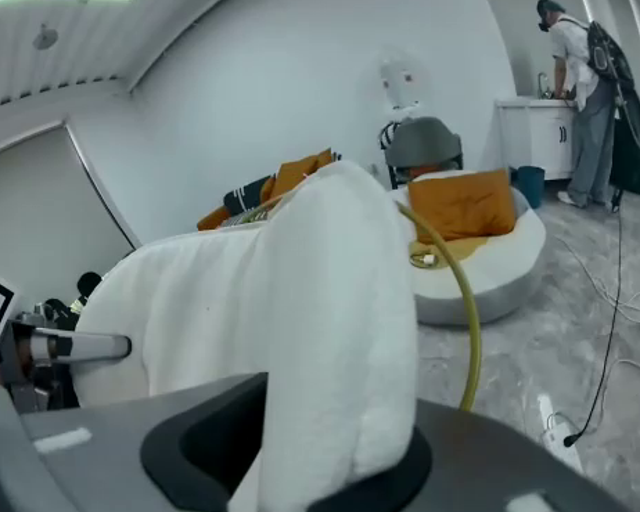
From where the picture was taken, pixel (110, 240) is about 6.5 feet away.
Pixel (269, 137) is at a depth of 6.8 feet.
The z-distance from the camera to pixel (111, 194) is 6.6 feet.
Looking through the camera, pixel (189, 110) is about 6.4 feet away.
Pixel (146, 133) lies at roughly 6.3 feet from the camera.
